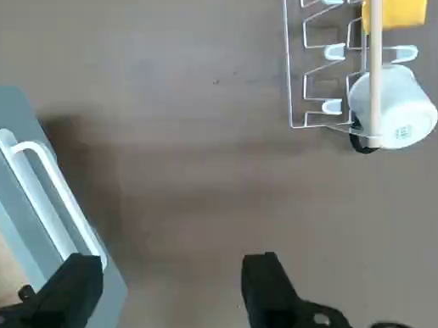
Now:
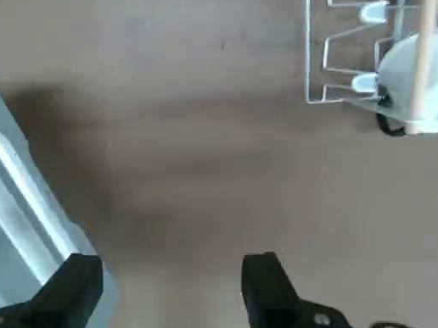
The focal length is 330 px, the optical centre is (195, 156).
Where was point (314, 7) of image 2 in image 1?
[293, 49]
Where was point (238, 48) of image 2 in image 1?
[231, 83]
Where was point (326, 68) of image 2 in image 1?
[306, 98]
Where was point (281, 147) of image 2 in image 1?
[271, 167]
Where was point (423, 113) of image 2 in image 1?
[381, 129]
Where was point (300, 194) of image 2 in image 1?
[290, 209]
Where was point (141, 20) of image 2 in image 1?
[150, 61]
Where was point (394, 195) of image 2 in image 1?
[374, 209]
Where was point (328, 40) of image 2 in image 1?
[306, 75]
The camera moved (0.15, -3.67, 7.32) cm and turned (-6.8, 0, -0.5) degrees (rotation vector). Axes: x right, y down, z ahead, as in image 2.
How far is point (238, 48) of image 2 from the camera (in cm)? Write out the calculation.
Same point in image 1: (231, 83)
Lens distortion: small
With the camera's turn undone = (231, 83) rotated by (6.8, 0, 0.5) degrees = (233, 41)
Disparity in y = 41 − 48 = -7 px, too small to triangulate
Depth by eye ≈ 48.0 cm
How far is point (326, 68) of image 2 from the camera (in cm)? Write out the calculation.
Same point in image 1: (306, 98)
Lens distortion: small
With the camera's turn undone = (306, 98) rotated by (6.8, 0, 0.5) degrees = (310, 58)
Disparity in x = 310 − 326 = -16 px
Pixels from centre = 310 − 195 = 115 px
Depth = (focal length × move right − pixels from centre × move ahead) ÷ disparity = (330 × 0.15 − 115 × 7.32) ÷ (-16) = (49.5 − 841.8) ÷ (-16) = -792.3 ÷ (-16) = 49.5 cm
